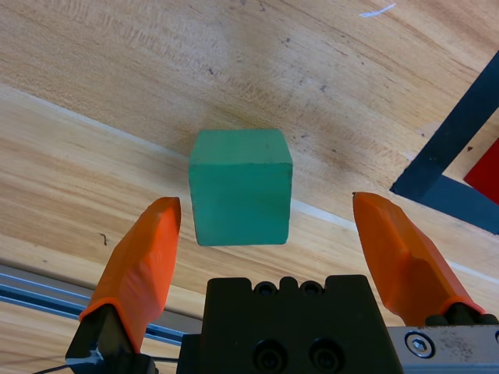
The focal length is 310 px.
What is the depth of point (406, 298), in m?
0.100
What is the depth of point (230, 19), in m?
0.128
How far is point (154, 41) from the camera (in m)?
0.131
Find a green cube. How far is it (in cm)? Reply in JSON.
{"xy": [241, 185], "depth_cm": 12.1}
